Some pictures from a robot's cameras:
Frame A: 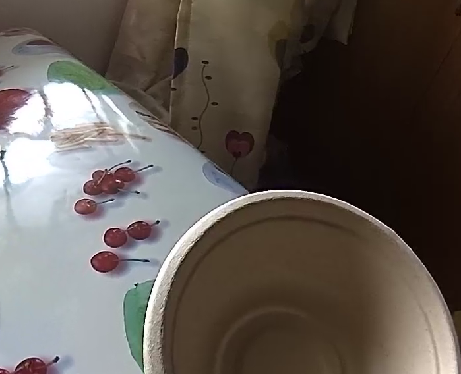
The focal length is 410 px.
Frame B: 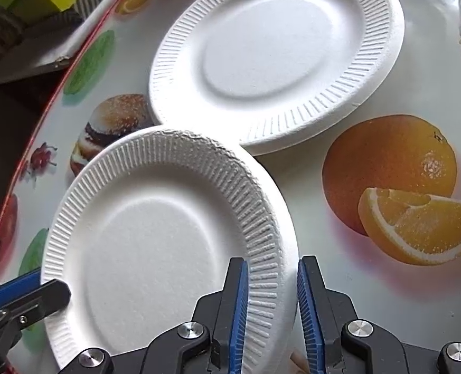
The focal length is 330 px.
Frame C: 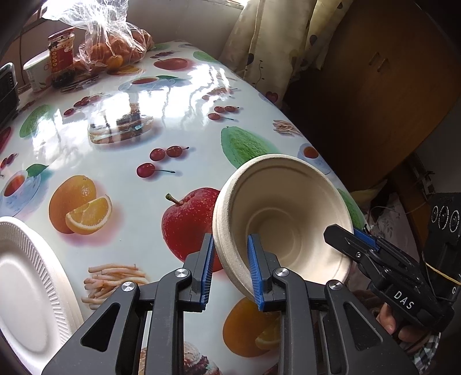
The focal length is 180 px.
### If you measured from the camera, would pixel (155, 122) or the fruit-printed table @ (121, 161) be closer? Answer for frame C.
the fruit-printed table @ (121, 161)

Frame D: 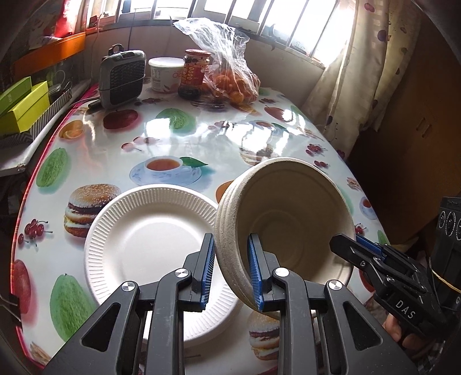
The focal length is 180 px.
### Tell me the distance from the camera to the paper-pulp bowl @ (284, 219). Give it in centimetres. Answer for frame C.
around 17.7 centimeters

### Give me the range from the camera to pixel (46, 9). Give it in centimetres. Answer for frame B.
around 44.2 centimeters

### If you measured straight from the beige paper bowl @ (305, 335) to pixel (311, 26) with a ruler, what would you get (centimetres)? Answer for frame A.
around 85.7 centimeters

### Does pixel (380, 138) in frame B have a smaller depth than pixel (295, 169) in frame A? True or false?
true

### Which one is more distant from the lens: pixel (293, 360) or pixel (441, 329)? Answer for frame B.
pixel (293, 360)

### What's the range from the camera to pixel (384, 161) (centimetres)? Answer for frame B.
around 14.0 centimeters

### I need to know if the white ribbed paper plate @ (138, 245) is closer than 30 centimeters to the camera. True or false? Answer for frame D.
true

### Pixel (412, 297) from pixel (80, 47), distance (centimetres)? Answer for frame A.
around 71.1 centimeters

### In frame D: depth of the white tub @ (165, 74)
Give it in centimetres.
around 36.3 centimeters

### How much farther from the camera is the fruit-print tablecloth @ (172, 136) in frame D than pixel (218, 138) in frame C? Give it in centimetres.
7.2 centimeters

